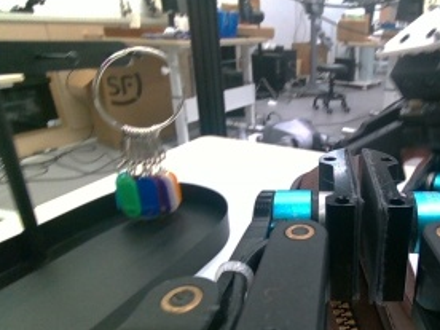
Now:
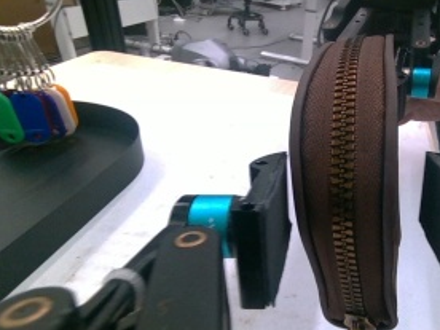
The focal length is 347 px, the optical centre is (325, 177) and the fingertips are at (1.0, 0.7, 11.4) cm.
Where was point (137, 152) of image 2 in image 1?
[225, 227]
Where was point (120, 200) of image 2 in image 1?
[206, 270]
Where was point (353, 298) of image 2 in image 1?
out of view
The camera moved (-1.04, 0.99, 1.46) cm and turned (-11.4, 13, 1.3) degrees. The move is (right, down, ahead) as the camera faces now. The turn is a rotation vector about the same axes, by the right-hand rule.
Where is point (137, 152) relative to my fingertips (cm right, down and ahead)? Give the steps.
In image 1: (225, 227)
Lens distortion: small, but the point shifts too little to triangulate reliably
Depth ≈ 30.6 cm
Right of the camera = (x − centre x) × depth / focal length = (137 − 325) × 30.6 / 347 = -16.6 cm
Down from the camera = (y − centre y) × depth / focal length = (152 − 177) × 30.6 / 347 = -2.2 cm
Offset = (right, down, depth) − fingertips = (-16.6, -2.2, 30.6) − (1.0, 0.7, 11.4) = (-17.6, -2.9, 19.2) cm
Between the fingers? no
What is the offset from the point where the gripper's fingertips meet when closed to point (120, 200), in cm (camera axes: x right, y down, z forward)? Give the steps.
In image 1: (206, 270)
Lens distortion: small
With the camera's turn undone = (206, 270) rotated by (11.4, -13, -1.3) degrees = (117, 209)
Disparity in y = 209 − 200 = 9 px, too small to triangulate
Depth ≈ 28.0 cm
Right of the camera ≈ -16.7 cm
Down from the camera ≈ 1.9 cm
Offset = (right, down, depth) − fingertips = (-16.7, 1.9, 28.0) − (1.0, 0.7, 11.4) = (-17.7, 1.2, 16.6) cm
Between the fingers? no
